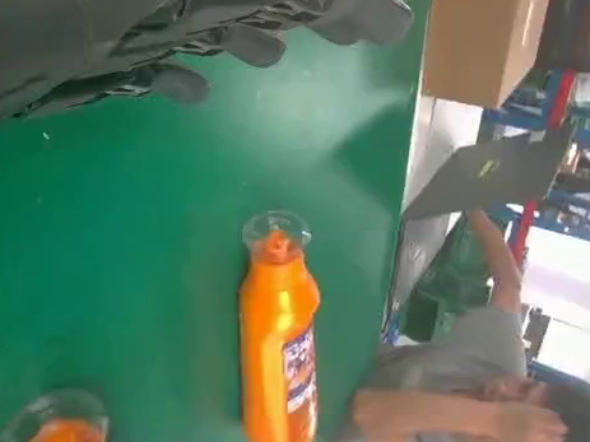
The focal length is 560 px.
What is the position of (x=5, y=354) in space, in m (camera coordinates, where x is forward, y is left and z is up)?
(0.316, 0.168, -0.078)

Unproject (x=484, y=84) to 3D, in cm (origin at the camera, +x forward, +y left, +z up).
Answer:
(83.6, -28.7, 20.7)

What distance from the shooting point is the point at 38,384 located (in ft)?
1.130

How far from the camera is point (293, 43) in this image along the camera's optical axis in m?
0.514

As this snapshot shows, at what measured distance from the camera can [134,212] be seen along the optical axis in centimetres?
38.4

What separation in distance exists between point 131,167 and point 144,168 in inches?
0.52

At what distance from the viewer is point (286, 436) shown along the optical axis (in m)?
0.608

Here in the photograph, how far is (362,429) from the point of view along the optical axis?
103.5 cm

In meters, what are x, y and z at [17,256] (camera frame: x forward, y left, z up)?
(0.306, 0.157, -0.020)

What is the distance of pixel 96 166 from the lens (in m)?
0.341

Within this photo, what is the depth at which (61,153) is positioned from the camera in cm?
31.4

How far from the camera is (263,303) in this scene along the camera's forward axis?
526 mm

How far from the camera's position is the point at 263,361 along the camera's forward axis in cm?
54.8

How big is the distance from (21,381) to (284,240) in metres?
0.261
